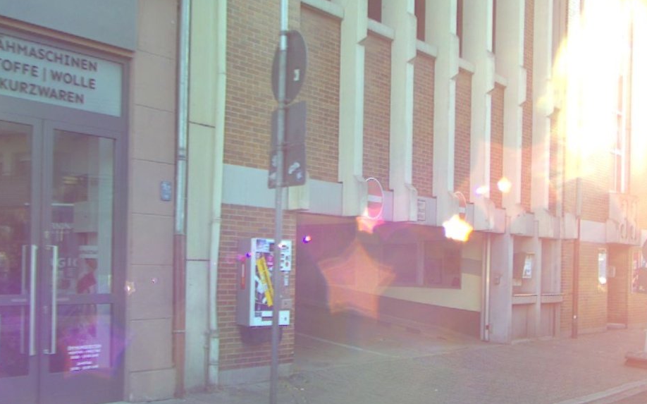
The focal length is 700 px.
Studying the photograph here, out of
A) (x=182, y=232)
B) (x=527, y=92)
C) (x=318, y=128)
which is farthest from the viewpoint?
(x=527, y=92)

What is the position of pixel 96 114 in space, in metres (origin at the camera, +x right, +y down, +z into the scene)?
(-2.28, -0.87, 6.88)

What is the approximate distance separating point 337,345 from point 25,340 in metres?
6.19

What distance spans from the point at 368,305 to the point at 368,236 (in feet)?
4.98

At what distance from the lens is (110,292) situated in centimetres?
688

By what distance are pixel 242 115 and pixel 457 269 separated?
35.4 ft

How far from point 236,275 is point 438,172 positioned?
5.15m

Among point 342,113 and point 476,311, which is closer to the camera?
point 342,113

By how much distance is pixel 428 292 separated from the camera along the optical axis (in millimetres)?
15570

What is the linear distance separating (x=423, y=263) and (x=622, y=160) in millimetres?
6994

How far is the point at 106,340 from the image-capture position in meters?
7.42

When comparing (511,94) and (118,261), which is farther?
(511,94)

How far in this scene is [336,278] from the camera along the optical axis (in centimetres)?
1714

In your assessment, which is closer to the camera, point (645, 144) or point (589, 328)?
point (589, 328)

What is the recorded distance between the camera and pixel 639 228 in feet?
63.3

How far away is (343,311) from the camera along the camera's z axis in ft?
50.9

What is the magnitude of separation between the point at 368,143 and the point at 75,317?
16.9 ft

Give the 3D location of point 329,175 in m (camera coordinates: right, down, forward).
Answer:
(0.05, -0.35, 10.20)

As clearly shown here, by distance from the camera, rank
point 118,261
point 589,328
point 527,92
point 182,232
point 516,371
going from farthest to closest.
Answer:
1. point 589,328
2. point 527,92
3. point 516,371
4. point 182,232
5. point 118,261

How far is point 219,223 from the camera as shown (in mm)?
8030

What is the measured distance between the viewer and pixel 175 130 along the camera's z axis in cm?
764

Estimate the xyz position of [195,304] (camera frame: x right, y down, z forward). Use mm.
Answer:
(-1438, 1115, 7789)

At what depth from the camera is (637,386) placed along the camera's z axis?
1055 centimetres
